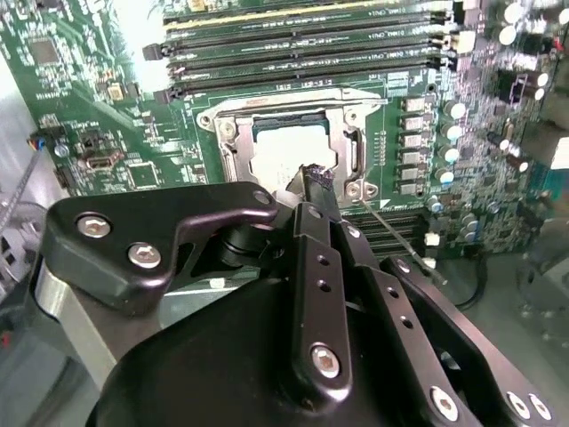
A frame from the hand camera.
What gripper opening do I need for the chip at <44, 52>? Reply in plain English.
A grasp on the chip at <44, 52> requires a jaw opening of about 1.3 cm.

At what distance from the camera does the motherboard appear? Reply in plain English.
The distance between the lens and the motherboard is 19.5 cm.

